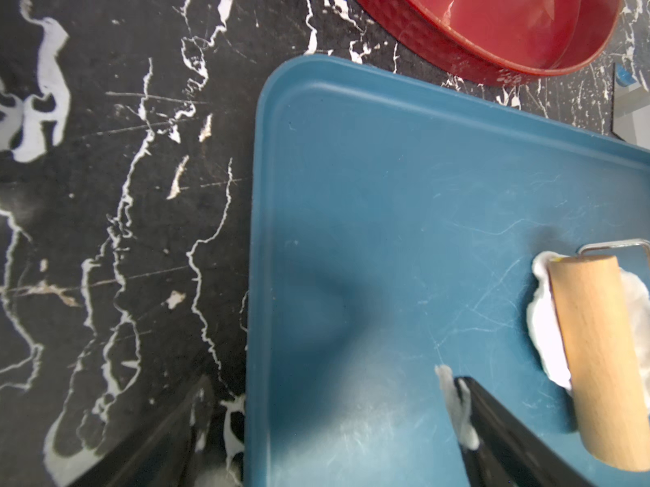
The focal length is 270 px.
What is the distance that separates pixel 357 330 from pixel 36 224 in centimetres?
12.6

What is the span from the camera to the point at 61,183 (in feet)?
0.331

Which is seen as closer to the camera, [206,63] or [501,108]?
[206,63]

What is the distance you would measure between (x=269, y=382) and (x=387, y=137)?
12.3 cm

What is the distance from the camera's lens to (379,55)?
0.152m

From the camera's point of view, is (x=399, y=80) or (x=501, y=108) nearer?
(x=399, y=80)

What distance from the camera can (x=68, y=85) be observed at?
104 millimetres

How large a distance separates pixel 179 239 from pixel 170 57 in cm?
7.3

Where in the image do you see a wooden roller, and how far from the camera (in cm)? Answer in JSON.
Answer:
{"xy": [602, 358], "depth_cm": 14.4}

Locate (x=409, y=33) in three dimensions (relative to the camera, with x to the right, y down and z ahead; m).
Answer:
(0.047, -0.110, 0.148)

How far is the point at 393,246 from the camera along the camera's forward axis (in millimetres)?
138

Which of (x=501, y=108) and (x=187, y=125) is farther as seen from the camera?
(x=501, y=108)

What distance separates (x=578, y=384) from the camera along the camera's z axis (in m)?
0.155

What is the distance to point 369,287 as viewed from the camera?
13.1cm

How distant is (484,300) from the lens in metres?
0.154

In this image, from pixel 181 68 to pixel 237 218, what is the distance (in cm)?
6.5

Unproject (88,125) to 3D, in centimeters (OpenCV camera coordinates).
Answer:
(-8.9, -4.2, 10.5)

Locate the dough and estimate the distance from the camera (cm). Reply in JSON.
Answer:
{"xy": [541, 311], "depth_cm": 16.1}

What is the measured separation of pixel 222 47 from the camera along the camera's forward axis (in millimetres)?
124
